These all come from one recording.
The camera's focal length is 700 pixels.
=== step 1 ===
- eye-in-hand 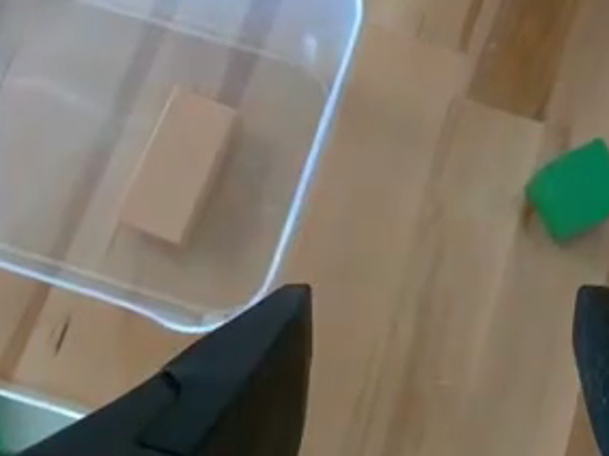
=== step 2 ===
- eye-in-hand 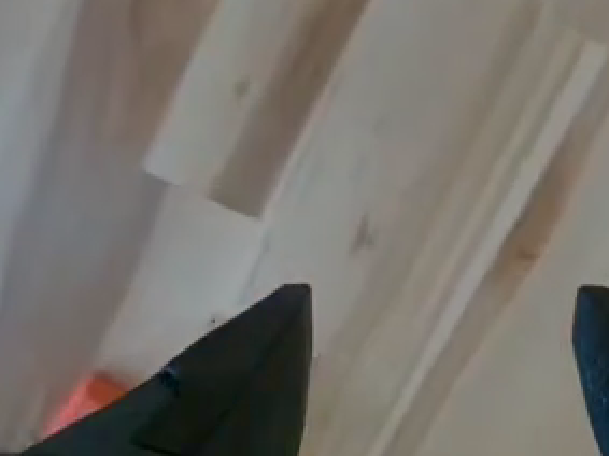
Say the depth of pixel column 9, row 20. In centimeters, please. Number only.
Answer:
23.2
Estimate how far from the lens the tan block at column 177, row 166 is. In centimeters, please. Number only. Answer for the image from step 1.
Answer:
29.7
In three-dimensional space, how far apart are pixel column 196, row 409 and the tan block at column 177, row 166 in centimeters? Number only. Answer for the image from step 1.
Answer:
23.6
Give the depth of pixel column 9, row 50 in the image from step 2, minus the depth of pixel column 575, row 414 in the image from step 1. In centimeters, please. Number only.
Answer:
-4.6
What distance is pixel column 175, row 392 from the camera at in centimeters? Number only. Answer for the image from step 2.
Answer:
7.3
